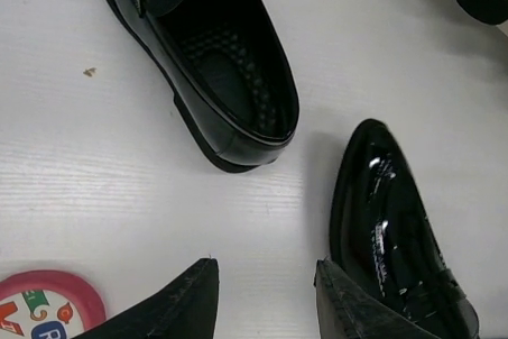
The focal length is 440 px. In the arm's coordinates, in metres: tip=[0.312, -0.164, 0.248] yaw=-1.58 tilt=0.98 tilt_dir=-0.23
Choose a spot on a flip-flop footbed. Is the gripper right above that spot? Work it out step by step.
Flip-flop footbed: at (34, 320)
Spot straight below the gripper: (192, 253)
Error right in the picture ≈ -0.114 m
Error up in the picture ≈ -0.045 m
Picture right, in the arm's axes = (cos(yaw), sin(yaw)) = (cos(-1.58), sin(-1.58)) = (-0.009, -1.000)
Picture up, in the arm's axes = (-sin(yaw), cos(yaw)) = (1.000, -0.009)
Move = error right × picture right + error up × picture up = -0.114 × (-0.009, -1.000) + (-0.045) × (1.000, -0.009) = (-0.044, 0.114) m
Target = tip + move = (0.312, -0.164) + (-0.044, 0.114) = (0.268, -0.050) m
Distance to move = √((-0.044)² + 0.114²) = 0.122 m
Lined up (within 0.02 m)? 0.122 ≥ 0.02, so no
